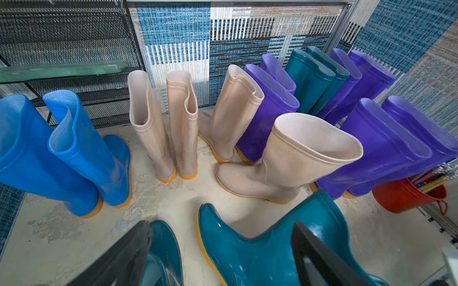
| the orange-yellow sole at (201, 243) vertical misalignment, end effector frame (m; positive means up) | -0.28 |
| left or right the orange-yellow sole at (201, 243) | left |
